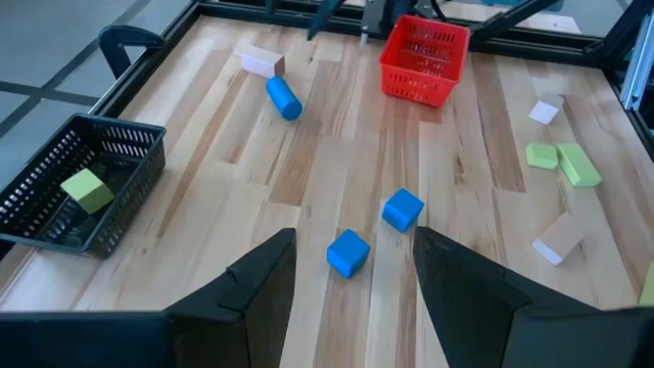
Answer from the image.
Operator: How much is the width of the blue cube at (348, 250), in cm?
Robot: 3.9 centimeters
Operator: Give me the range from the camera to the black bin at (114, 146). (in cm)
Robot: 39.6 centimeters
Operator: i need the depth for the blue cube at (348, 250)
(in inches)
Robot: 12.4 inches
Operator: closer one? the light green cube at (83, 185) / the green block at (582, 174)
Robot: The light green cube
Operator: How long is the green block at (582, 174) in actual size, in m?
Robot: 0.064 meters
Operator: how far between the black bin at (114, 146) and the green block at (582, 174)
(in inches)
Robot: 22.7 inches
